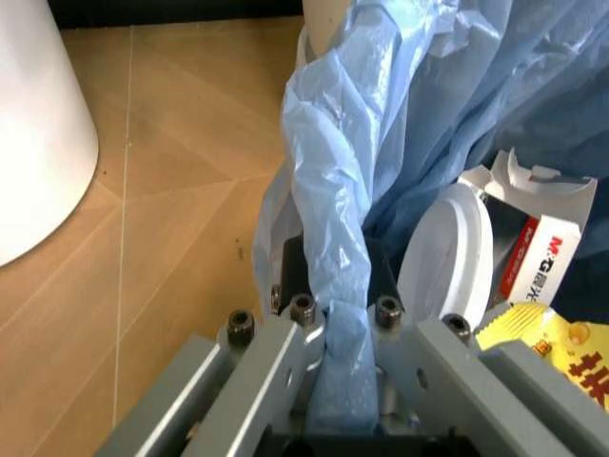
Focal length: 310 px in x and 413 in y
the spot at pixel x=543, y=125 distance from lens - 0.171 m
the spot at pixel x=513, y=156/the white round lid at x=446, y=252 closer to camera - the white round lid at x=446, y=252
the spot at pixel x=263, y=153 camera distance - 0.629 m
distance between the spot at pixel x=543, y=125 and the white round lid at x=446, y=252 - 0.084 m
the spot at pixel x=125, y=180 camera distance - 0.562 m
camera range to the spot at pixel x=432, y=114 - 0.165 m
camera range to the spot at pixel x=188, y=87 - 0.694 m
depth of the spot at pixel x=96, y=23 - 0.744 m
